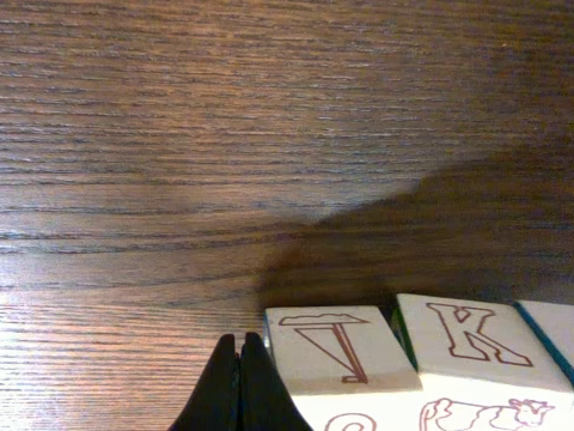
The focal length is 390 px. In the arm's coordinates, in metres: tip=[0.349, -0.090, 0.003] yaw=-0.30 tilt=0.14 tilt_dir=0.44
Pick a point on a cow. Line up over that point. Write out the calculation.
Cow: at (447, 414)
Spot straight below the gripper: (237, 322)
Error right in the picture ≈ 0.047 m
Error up in the picture ≈ -0.009 m
Picture right, in the arm's axes = (cos(yaw), sin(yaw)) = (cos(-0.30), sin(-0.30)) = (0.955, -0.296)
Picture up, in the arm's axes = (-sin(yaw), cos(yaw)) = (0.296, 0.955)
Move = error right × picture right + error up × picture up = 0.047 × (0.955, -0.296) + (-0.009) × (0.296, 0.955) = (0.042, -0.023) m
New position = tip + move = (0.349, -0.090) + (0.042, -0.023) = (0.391, -0.113) m
Distance to move = √(0.042² + (-0.023)²) = 0.048 m
Already lined up (within 0.02 m)? 0.048 ≥ 0.02, so no
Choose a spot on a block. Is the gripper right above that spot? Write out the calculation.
Block: at (346, 370)
Spot straight below the gripper: (237, 322)
Error right in the picture ≈ 0.022 m
Error up in the picture ≈ 0.004 m
Picture right, in the arm's axes = (cos(yaw), sin(yaw)) = (cos(-0.30), sin(-0.30)) = (0.955, -0.296)
Picture up, in the arm's axes = (-sin(yaw), cos(yaw)) = (0.296, 0.955)
Move = error right × picture right + error up × picture up = 0.022 × (0.955, -0.296) + 0.004 × (0.296, 0.955) = (0.022, -0.003) m
New position = tip + move = (0.349, -0.090) + (0.022, -0.003) = (0.371, -0.093) m
Distance to move = √(0.022² + (-0.003)²) = 0.022 m
Lined up (within 0.02 m)? 0.022 ≥ 0.02, so no
